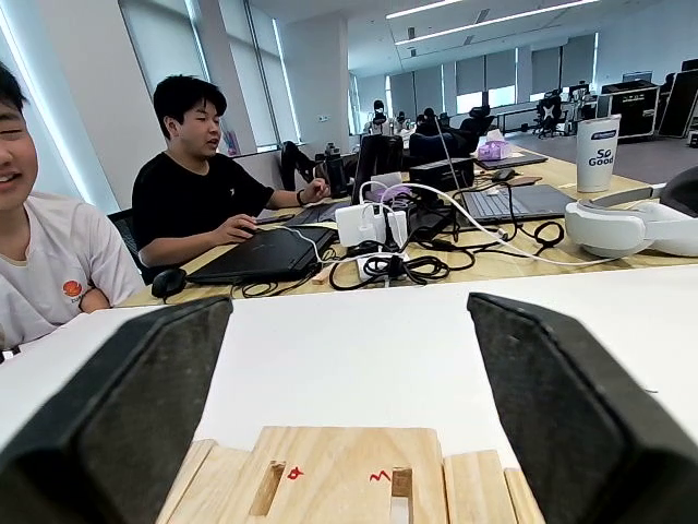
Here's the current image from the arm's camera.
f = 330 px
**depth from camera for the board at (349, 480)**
Around 210 mm.

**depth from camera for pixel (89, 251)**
Around 729 mm.

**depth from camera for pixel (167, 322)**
Around 69 mm.

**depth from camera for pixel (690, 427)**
Around 228 mm.

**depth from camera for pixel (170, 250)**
Around 977 mm.

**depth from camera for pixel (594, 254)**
Around 506 mm.

